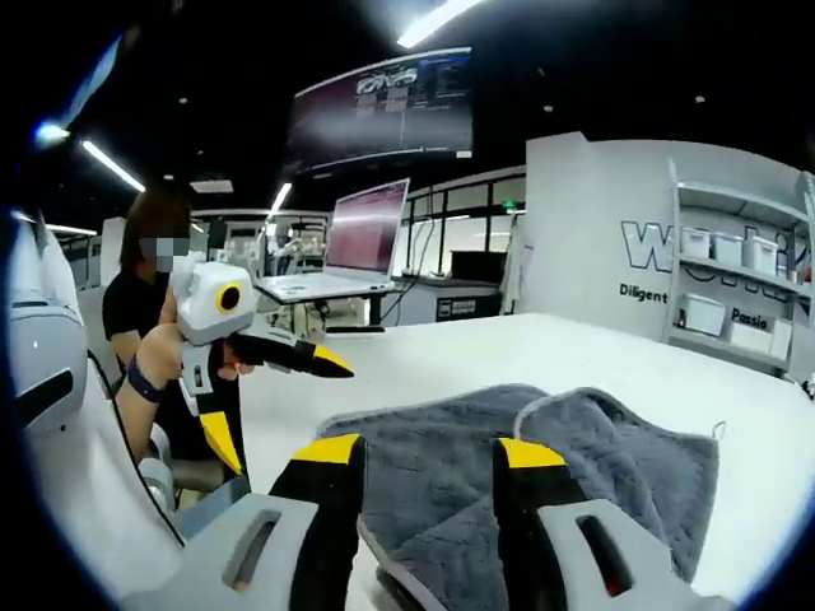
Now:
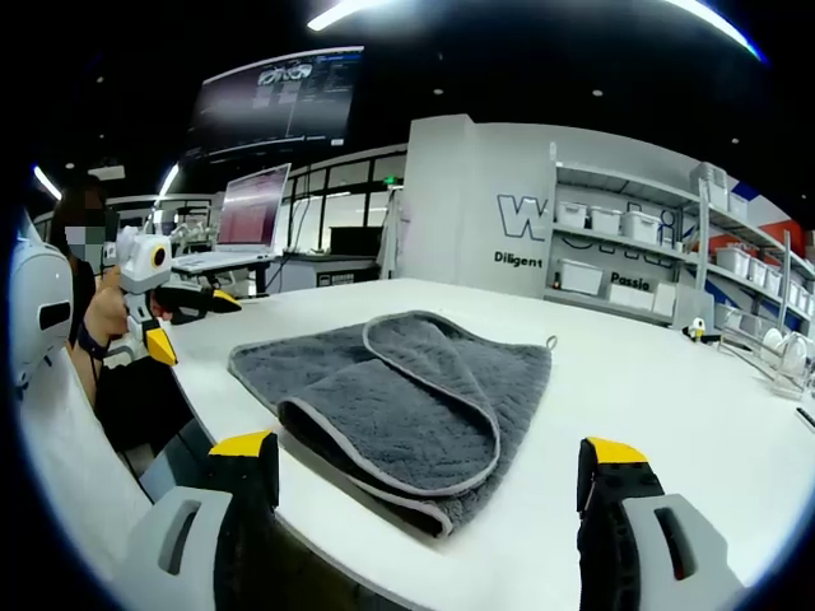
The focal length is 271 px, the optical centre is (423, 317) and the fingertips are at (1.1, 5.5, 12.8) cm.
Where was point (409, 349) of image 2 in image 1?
[574, 452]
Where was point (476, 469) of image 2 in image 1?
out of view
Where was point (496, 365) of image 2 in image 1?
[666, 471]
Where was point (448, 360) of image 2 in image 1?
[627, 478]
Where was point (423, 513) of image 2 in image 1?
out of view
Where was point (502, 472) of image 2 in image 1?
out of view
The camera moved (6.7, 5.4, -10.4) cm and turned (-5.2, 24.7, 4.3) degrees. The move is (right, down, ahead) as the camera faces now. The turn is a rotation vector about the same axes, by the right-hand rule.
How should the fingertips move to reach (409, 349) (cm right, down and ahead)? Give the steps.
In image 1: (574, 452)
Lens distortion: too large to triangulate
Depth: about 34.6 cm
Right of the camera = (x - centre x) * depth / focal length = (409 - 423) * 34.6 / 271 = -1.8 cm
Down from the camera = (y - centre y) * depth / focal length = (349 - 317) * 34.6 / 271 = 4.1 cm
From the fingertips = (right, down, depth) - fingertips = (-1.8, 4.1, 34.6) - (1.1, 5.5, 12.8) = (-2.9, -1.4, 21.8) cm
Is that point where the fingertips would close? no
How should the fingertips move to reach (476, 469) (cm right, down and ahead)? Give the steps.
In image 1: out of view, so can't triangulate
Depth: about 16.2 cm
Right of the camera: about 3.7 cm
Down from the camera: about 10.4 cm
From the fingertips = (right, down, depth) - fingertips = (3.7, 10.4, 16.2) - (1.1, 5.5, 12.8) = (2.6, 4.9, 3.4) cm
Is that point where the fingertips would close? no
